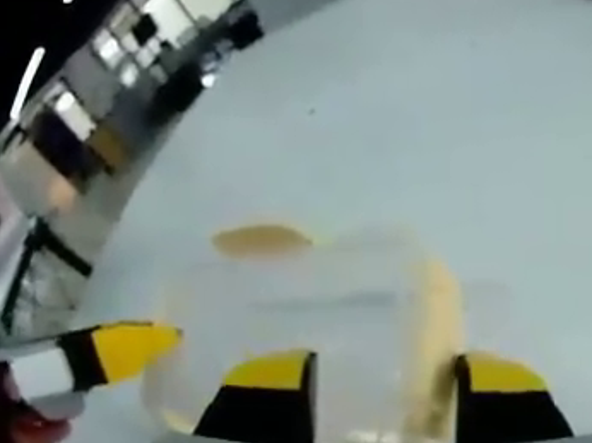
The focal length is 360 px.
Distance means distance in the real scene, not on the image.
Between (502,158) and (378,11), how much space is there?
18.96 inches

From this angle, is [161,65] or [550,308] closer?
[550,308]

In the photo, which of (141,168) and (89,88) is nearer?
(141,168)

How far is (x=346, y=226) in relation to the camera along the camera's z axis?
0.270 metres

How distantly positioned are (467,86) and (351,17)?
43.5 centimetres

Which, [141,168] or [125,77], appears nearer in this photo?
[141,168]

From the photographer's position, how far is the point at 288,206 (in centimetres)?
33.3

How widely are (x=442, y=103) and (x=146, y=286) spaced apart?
1.283ft

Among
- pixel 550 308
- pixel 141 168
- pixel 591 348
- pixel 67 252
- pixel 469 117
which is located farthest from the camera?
pixel 141 168

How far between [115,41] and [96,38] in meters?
0.367

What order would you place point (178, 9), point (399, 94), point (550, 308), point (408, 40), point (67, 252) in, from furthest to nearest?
point (178, 9)
point (67, 252)
point (408, 40)
point (399, 94)
point (550, 308)

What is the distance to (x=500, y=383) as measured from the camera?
0.253ft

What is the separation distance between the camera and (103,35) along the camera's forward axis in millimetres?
4577

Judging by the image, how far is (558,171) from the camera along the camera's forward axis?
180mm

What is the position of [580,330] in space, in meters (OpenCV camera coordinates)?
(0.129, 0.055, 0.126)

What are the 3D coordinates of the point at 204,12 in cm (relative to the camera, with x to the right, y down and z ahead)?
(-150.0, -297.6, 460.3)

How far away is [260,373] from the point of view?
0.097 metres

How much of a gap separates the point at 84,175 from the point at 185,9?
283.1 cm

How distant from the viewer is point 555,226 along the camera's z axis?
0.164 meters

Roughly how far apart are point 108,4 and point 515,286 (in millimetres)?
6191

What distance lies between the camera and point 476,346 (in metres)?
0.159

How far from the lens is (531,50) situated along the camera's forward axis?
25.9cm

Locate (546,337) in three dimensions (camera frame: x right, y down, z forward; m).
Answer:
(0.115, 0.059, 0.136)
